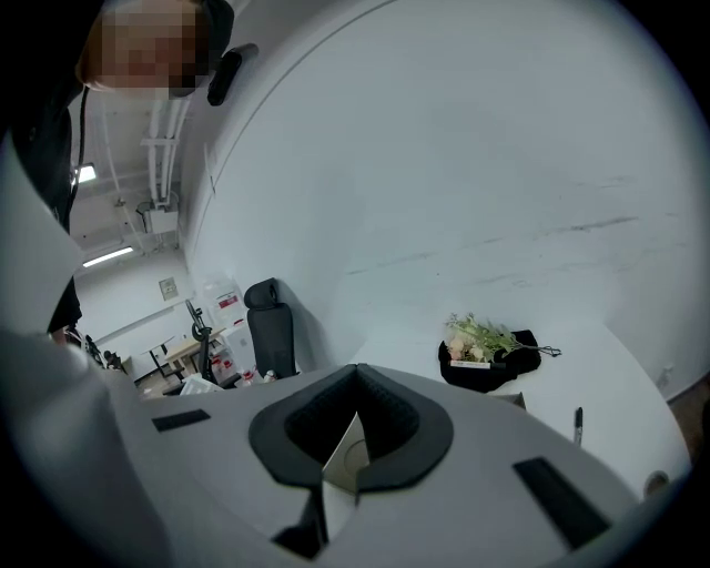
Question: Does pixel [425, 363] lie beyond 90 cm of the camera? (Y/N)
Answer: N.

